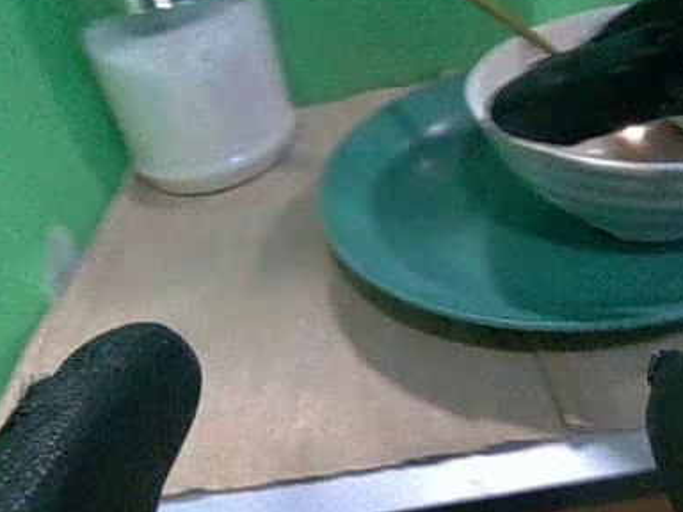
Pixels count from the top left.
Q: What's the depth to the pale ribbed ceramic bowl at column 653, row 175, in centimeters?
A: 24.7
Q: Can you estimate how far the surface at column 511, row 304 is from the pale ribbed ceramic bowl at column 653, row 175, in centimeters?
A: 7.7
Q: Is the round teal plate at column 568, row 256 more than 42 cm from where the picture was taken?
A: no
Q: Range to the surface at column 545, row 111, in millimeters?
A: 268
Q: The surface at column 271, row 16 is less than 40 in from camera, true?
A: yes
